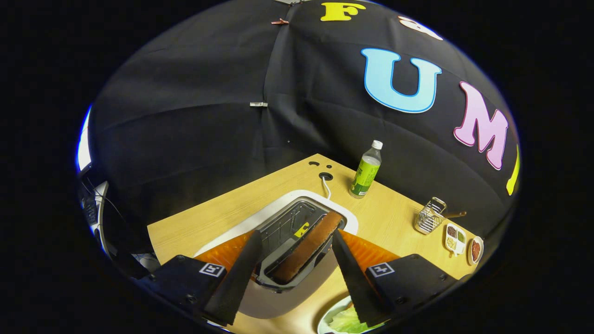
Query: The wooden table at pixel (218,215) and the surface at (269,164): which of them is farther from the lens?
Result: The surface at (269,164) is farther.
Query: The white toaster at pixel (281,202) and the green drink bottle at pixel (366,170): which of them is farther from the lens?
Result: The green drink bottle is farther.
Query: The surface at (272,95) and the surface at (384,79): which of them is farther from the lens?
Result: The surface at (272,95) is farther.
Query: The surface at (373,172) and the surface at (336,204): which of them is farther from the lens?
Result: The surface at (373,172) is farther.
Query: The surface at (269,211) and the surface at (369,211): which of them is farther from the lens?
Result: The surface at (369,211) is farther.
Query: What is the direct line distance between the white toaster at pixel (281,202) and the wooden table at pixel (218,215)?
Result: My estimate is 10.0 inches.
